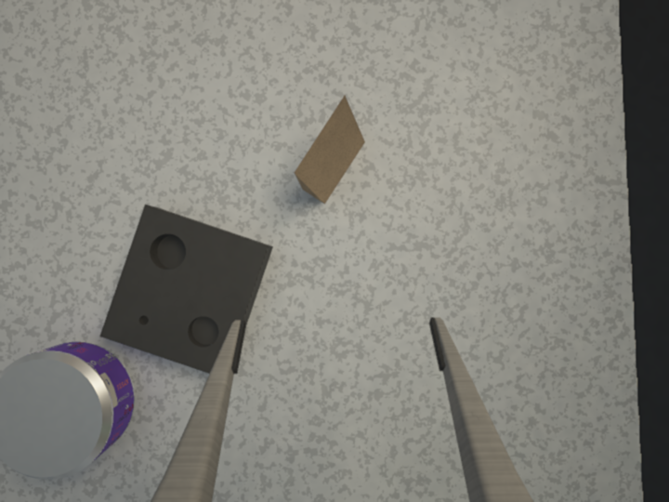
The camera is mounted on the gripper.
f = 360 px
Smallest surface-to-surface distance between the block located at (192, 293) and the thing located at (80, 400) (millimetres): 13 mm
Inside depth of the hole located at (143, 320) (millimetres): 5 mm
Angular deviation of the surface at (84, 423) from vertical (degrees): 90°
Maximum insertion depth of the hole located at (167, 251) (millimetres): 11 mm
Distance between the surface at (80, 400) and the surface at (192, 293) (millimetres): 97 mm
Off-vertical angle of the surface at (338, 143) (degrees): 20°
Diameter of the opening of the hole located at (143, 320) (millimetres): 7 mm
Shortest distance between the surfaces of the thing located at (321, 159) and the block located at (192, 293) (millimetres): 48 mm
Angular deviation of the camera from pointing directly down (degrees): 1°
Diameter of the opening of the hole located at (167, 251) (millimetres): 25 mm
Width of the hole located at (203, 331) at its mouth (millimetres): 21 mm
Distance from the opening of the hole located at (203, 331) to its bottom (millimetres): 7 mm
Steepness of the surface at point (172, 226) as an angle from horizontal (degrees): 0°
